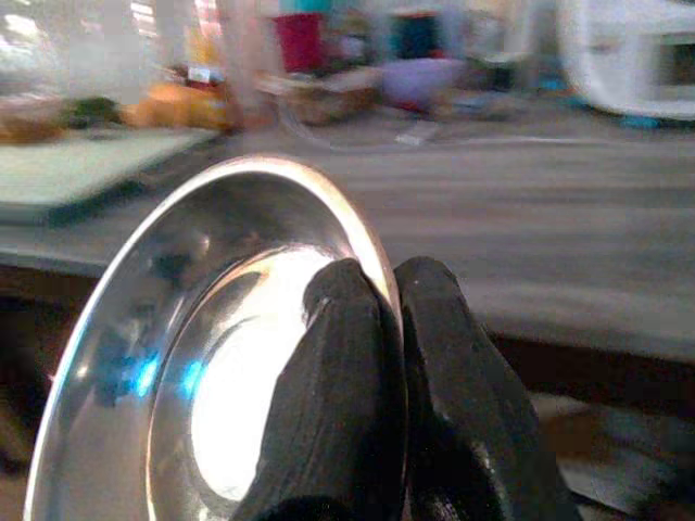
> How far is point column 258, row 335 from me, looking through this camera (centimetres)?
15.2 centimetres, roughly.
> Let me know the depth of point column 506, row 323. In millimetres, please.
Its depth is about 235 millimetres.
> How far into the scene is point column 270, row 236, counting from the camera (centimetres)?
About 15.3 centimetres.
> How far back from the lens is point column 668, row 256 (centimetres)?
The depth is 27.1 centimetres.
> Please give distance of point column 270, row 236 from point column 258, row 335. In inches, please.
Roughly 1.4 inches.
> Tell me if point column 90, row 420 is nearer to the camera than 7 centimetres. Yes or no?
no
